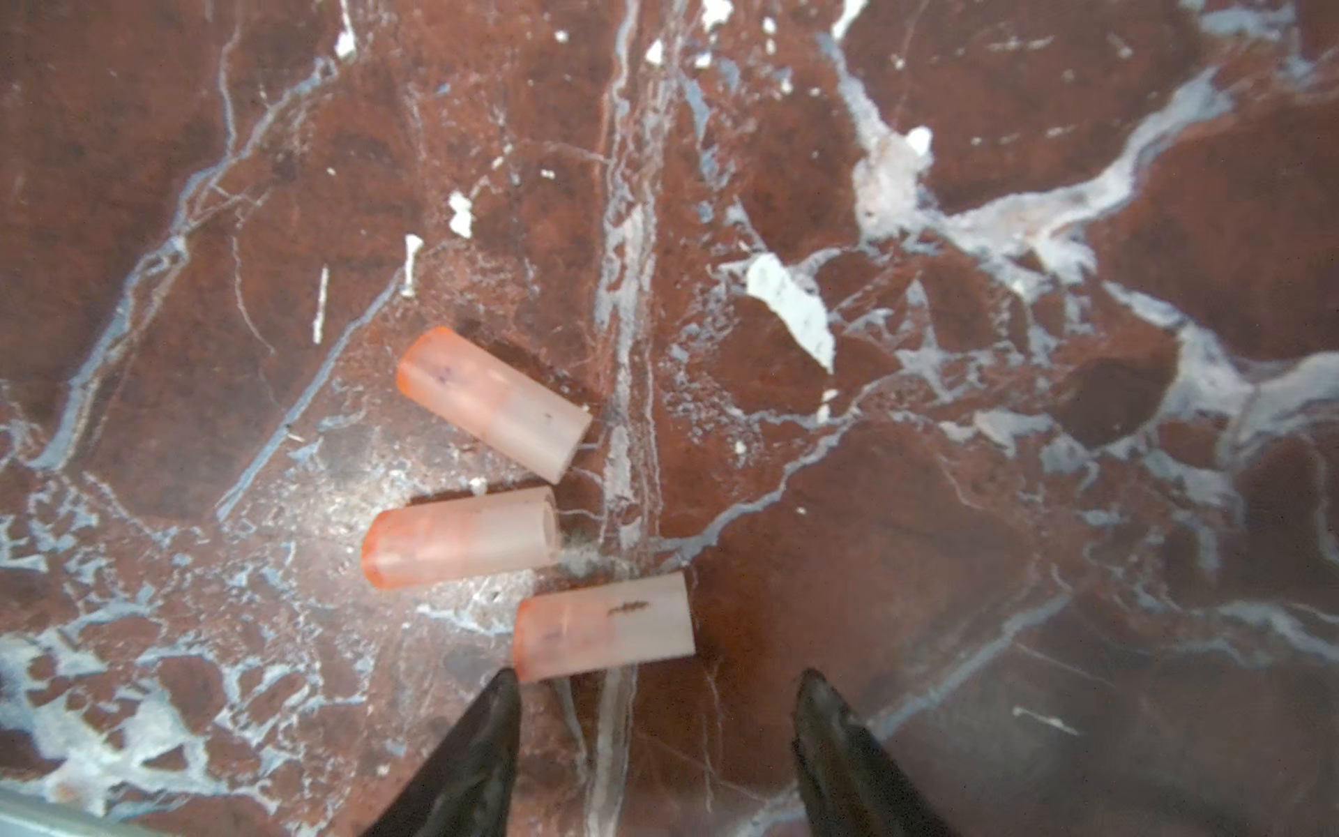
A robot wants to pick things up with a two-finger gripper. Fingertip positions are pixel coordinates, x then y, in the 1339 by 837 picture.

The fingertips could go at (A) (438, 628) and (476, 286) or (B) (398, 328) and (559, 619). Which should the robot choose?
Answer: A

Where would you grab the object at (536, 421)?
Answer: [[428, 631], [533, 316]]

